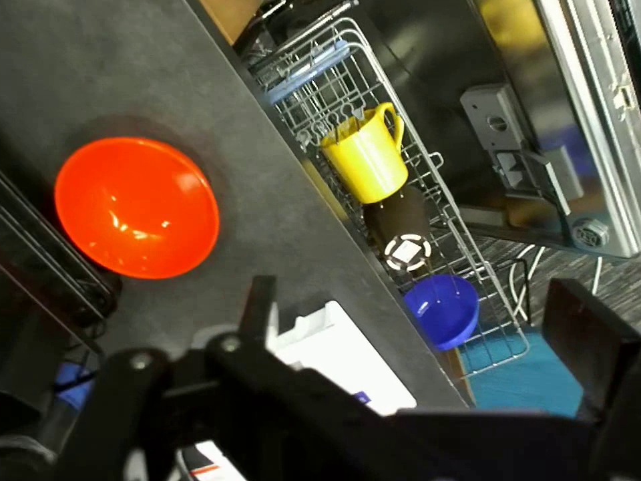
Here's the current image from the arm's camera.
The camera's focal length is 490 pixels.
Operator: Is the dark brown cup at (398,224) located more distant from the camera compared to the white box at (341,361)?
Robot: Yes
